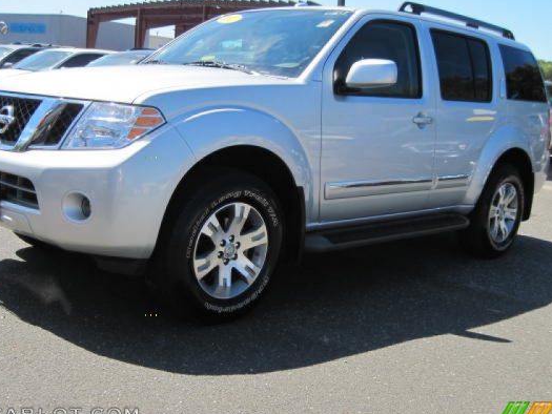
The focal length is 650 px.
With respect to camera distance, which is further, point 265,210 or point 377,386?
point 265,210

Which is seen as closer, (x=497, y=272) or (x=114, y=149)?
(x=114, y=149)

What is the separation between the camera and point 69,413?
265 cm

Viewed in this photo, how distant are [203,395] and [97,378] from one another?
0.50m

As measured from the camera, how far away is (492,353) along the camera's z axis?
12.0ft

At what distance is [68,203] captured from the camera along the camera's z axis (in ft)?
10.6

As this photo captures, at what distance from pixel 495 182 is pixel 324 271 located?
1.87 m

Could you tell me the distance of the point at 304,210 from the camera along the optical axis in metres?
3.96

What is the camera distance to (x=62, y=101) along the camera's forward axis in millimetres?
3397

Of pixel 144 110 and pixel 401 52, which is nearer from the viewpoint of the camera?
pixel 144 110

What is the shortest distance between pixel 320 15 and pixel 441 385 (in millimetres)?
2684

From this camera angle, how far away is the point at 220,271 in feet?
12.0

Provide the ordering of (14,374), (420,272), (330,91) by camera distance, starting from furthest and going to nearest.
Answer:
(420,272), (330,91), (14,374)

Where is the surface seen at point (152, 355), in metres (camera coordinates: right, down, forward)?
(-0.62, 0.75, 3.25)

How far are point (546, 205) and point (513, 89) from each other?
12.7ft

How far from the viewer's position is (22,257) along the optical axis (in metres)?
4.52

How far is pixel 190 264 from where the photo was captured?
3.46 meters

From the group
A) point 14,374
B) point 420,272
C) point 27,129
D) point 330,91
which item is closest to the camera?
point 14,374

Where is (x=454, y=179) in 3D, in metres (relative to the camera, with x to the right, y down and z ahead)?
(1.45, -0.23, 5.25)

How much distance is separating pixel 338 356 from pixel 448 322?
1.02m

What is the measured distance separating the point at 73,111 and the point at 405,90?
2448 millimetres

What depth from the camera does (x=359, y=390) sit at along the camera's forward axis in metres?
3.08

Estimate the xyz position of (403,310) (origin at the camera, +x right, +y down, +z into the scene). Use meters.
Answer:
(0.84, 0.68, 4.27)
